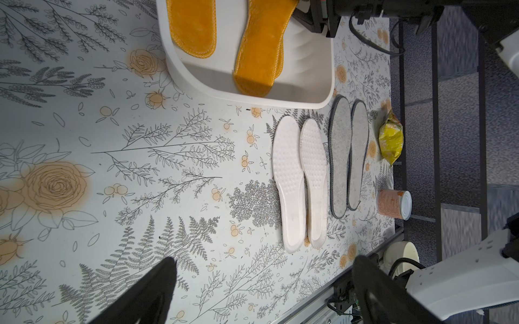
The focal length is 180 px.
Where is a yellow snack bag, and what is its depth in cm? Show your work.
Location: (392, 130)
Edges: (391, 109), (391, 164)
Span in the image = 164 − 109 = 55 px
Physical span ≈ 15.4 cm
Depth = focal length × physical span / span in the image = 180 × 15.4 / 55 = 50.4 cm
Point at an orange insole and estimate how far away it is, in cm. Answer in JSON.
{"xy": [258, 68], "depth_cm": 28.0}
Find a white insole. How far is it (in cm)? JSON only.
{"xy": [289, 177], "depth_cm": 32.0}
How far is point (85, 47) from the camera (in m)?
0.177
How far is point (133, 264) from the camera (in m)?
0.198
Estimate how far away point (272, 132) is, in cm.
30.7
